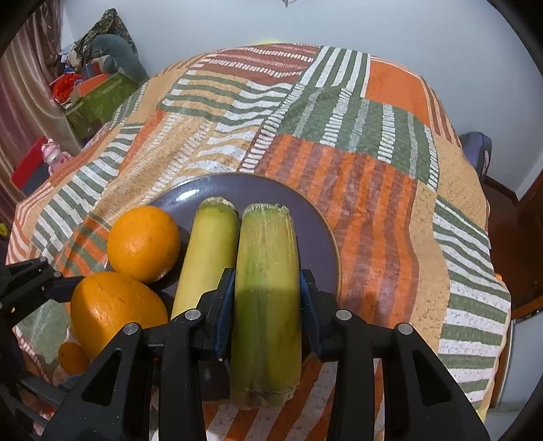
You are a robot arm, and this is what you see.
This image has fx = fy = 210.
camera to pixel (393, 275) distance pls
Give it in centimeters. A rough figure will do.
13
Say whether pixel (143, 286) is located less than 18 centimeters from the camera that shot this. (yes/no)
Yes
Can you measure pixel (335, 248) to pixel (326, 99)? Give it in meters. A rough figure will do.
0.21
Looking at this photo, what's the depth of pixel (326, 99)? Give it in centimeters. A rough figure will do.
23
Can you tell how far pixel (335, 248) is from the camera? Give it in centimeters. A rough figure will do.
14
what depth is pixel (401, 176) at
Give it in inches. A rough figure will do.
7
